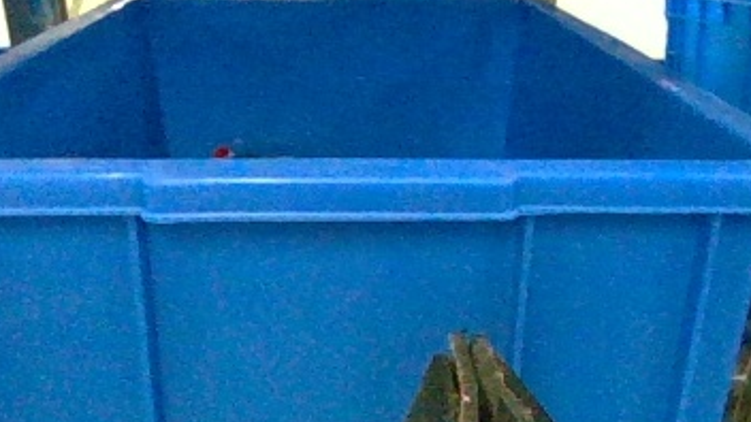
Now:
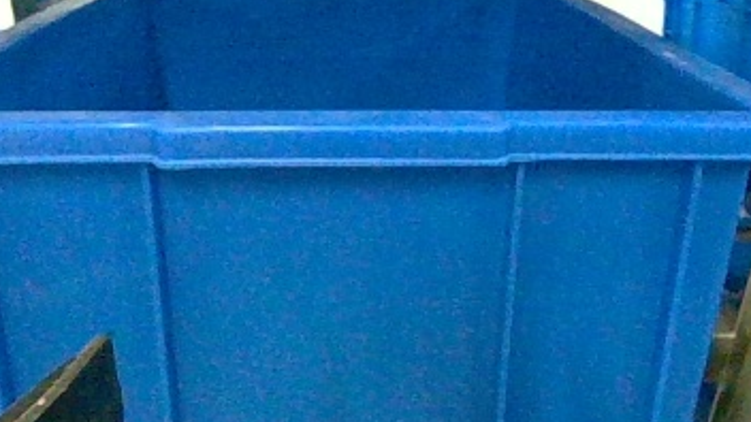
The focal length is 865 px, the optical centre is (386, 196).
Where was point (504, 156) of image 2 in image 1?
[512, 209]
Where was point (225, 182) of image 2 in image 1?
[217, 237]
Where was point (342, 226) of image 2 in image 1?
[341, 283]
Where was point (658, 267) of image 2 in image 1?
[674, 324]
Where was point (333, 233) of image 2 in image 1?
[332, 289]
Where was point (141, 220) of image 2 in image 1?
[129, 276]
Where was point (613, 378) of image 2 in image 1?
out of view
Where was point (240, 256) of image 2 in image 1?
[233, 313]
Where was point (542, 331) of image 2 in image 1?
[552, 390]
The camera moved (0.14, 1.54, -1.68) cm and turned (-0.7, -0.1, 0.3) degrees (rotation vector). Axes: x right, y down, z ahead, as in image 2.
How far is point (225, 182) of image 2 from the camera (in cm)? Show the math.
In image 1: (217, 237)
Lens distortion: small
Corrected for the turn = (217, 237) rotated by (0.7, 0.1, -0.3) degrees = (219, 227)
Disparity in y = 227 - 182 = 45 px
Pixels from centre = 227 - 196 = 31 px
Depth = (focal length * move down - pixels from centre * move ahead) / disparity = (865 * 1.54 - 31 * (-1.68)) / 45 = (1332.1 - (-52.08)) / 45 = 1384.18 / 45 = 30.8 cm
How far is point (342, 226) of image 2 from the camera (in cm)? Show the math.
In image 1: (341, 283)
Lens distortion: small
Corrected for the turn = (341, 283) rotated by (0.7, 0.1, -0.3) degrees = (343, 273)
Disparity in y = 273 - 226 = 47 px
Pixels from centre = 273 - 196 = 77 px
Depth = (focal length * move down - pixels from centre * move ahead) / disparity = (865 * 1.54 - 77 * (-1.68)) / 47 = (1332.1 - (-129.36)) / 47 = 1461.46 / 47 = 31.1 cm
